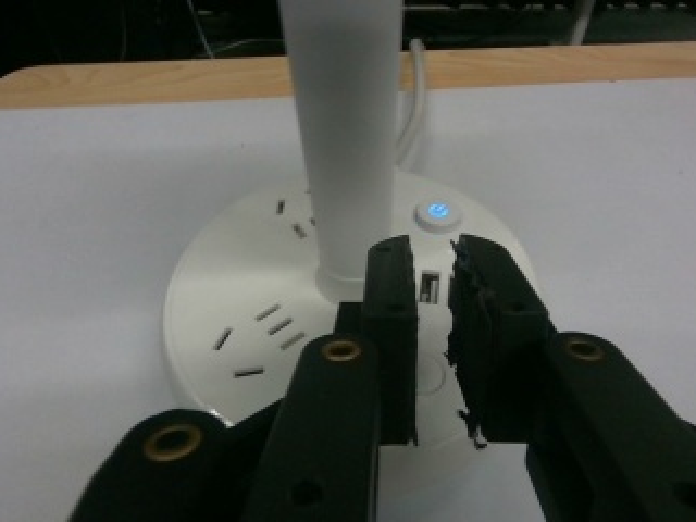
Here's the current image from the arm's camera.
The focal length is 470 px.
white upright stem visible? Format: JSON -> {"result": true}
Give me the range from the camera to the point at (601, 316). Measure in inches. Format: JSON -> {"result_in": 6.5}
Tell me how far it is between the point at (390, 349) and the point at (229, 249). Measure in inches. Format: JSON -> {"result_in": 3.6}
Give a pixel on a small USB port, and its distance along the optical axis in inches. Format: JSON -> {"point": [429, 290], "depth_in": 5.5}
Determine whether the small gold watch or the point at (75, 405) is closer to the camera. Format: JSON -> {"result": null}
